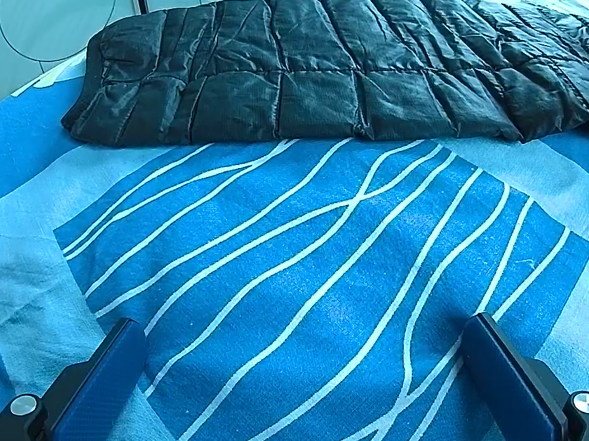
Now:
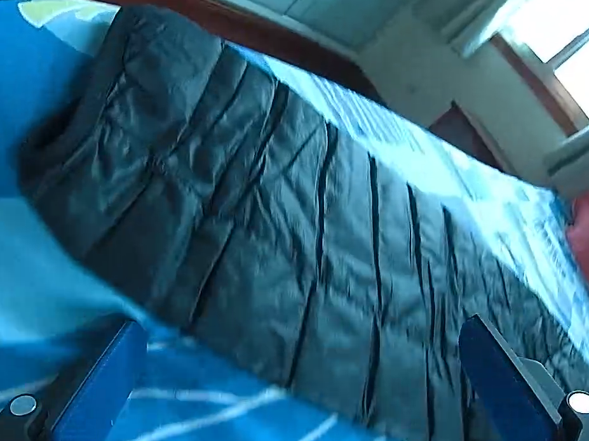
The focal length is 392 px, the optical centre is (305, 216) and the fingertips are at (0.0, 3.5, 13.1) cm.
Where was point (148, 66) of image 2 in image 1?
[117, 47]
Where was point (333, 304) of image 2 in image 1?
[306, 77]
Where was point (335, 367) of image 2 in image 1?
[322, 109]
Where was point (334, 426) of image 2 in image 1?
[345, 146]
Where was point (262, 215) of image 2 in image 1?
[224, 62]
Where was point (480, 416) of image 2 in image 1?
[521, 95]
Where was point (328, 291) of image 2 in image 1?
[299, 73]
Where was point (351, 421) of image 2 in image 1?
[360, 140]
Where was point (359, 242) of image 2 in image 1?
[320, 40]
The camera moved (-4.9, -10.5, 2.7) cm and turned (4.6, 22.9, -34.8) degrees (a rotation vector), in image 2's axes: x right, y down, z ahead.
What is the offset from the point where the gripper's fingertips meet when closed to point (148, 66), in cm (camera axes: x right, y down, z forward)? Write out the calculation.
Same point in image 1: (117, 47)
Lens distortion: too large to triangulate
Depth ~ 15.3 cm
Right of the camera ~ -6.9 cm
Down from the camera ~ -6.6 cm
Offset = (right, down, depth) - fingertips = (-6.9, -6.6, 15.3) - (0.0, 3.5, 13.1) = (-6.9, -10.1, 2.2) cm
Is that point where the fingertips would close? no
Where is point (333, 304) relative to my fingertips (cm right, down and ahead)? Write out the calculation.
Same point in image 1: (306, 77)
Lens distortion: small
Corrected for the turn = (306, 77) rotated by (-4.6, -22.9, 34.8) degrees = (228, 84)
Parallax in y = 84 - 304 = -220 px
Pixels from centre = 84 - 216 = -132 px
Depth = (focal length * move down - pixels from centre * move ahead) / parallax = (392 * (-10.5) - (-132) * 2.7) / (-220) = (-4116 - (-356.4)) / (-220) = -3759.6 / (-220) = 17.1 cm
Right of the camera = (x - centre x) * depth / focal length = (333 - 305) * 17.1 / 392 = 1.2 cm
Down from the camera = (y - centre y) * depth / focal length = (304 - 216) * 17.1 / 392 = 3.8 cm
Offset = (right, down, depth) - fingertips = (1.2, 3.8, 17.1) - (0.0, 3.5, 13.1) = (1.2, 0.3, 4.0) cm
Is that point where the fingertips would close? no
